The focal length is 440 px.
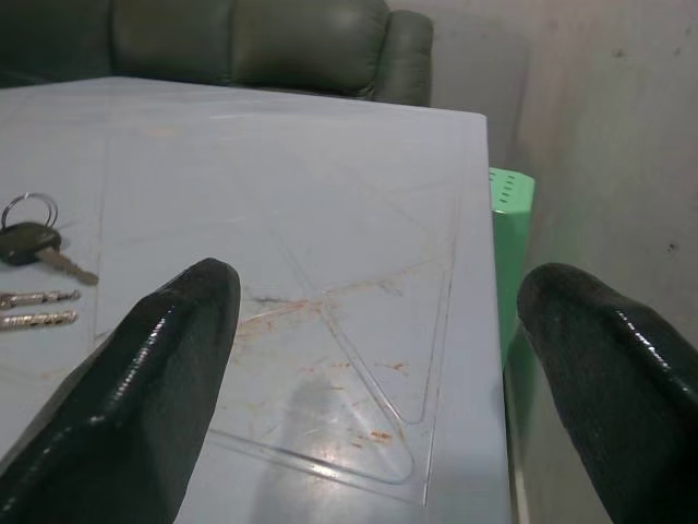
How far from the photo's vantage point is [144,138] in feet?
1.615

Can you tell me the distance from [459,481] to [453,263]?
15.0 centimetres

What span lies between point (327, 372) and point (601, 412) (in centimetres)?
12.0

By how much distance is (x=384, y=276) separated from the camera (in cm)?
25.2

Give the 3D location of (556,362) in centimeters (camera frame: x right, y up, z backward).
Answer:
(4.2, -2.2, -8.9)

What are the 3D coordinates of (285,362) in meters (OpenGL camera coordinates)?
(-0.026, -0.045, -0.184)

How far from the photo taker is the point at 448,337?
0.204m

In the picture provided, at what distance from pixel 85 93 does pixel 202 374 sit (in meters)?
0.827

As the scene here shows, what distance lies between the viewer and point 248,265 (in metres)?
0.254

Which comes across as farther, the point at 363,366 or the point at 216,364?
the point at 363,366

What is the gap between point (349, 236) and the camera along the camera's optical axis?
11.78 inches

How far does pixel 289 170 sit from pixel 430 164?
5.96 inches

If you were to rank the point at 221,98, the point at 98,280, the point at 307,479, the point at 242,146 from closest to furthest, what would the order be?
the point at 307,479, the point at 98,280, the point at 242,146, the point at 221,98

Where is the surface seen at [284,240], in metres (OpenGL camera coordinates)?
(-0.042, 0.010, -0.287)

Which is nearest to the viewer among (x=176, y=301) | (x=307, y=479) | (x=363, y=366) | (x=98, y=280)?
(x=176, y=301)

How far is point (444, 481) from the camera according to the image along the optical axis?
0.138 m

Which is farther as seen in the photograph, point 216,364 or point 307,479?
point 307,479

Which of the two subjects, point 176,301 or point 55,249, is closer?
point 176,301

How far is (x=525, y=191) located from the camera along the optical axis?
81.1cm

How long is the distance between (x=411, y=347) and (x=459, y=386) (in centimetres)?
2.8

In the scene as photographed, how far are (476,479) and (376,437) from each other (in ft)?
0.113

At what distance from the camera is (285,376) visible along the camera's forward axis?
17.7cm

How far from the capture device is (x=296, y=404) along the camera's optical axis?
6.50 inches
